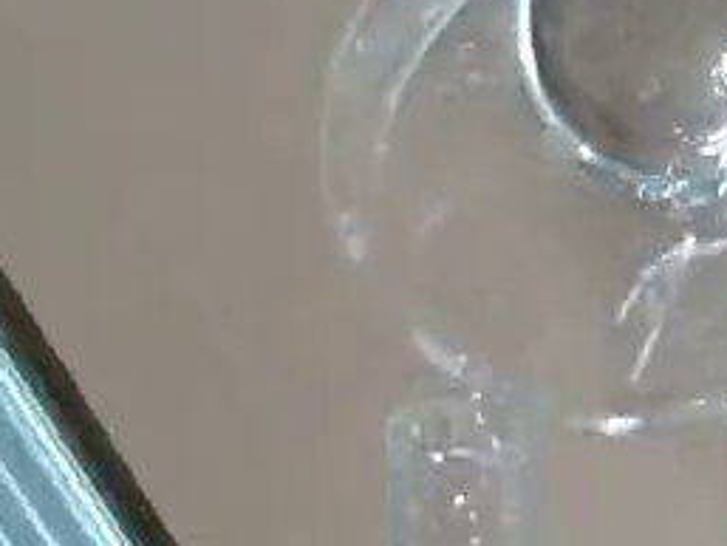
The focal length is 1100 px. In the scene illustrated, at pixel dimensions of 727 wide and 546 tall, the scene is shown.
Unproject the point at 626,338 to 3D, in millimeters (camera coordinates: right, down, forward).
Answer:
(65, 16, 265)

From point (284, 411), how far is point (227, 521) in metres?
0.052

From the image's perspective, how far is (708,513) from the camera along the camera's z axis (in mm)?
279

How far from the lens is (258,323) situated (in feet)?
1.010

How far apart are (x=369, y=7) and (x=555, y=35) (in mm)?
43

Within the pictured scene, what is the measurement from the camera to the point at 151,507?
35.9 centimetres

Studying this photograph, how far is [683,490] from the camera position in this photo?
27.9 cm

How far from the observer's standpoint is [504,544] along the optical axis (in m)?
0.134

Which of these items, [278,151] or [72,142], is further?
[72,142]

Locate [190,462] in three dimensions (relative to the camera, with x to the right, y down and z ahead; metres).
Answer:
(-0.051, 0.058, 0.342)

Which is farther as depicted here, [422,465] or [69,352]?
[69,352]

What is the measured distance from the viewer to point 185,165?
0.962 ft

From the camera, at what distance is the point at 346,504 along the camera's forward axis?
1.071 ft

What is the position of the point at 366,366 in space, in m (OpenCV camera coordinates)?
(0.002, 0.025, 0.300)

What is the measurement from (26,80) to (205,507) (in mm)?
137

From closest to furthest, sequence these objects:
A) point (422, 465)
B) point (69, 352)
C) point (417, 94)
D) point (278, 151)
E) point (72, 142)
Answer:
point (422, 465) → point (417, 94) → point (278, 151) → point (72, 142) → point (69, 352)

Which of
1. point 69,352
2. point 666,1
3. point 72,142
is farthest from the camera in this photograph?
point 69,352

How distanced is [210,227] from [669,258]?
0.121 metres

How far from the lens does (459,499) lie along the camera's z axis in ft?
0.442

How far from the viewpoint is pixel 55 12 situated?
28.7cm

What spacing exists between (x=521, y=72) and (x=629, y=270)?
0.053 metres

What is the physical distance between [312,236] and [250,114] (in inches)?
1.34

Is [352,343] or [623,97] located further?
[352,343]
